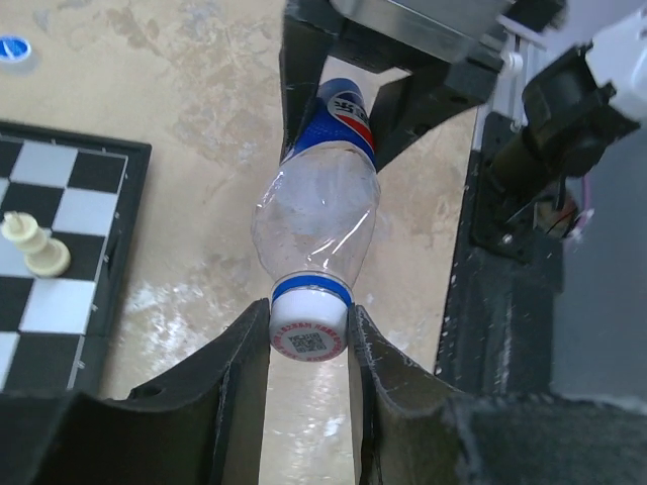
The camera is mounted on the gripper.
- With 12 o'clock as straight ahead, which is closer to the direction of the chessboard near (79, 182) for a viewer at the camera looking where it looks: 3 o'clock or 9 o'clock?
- 9 o'clock
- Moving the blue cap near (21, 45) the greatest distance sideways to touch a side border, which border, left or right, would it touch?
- right
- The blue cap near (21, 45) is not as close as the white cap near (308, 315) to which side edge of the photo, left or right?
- right
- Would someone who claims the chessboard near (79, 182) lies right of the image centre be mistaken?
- yes
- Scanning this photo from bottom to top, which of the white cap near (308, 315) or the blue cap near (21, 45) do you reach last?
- the blue cap
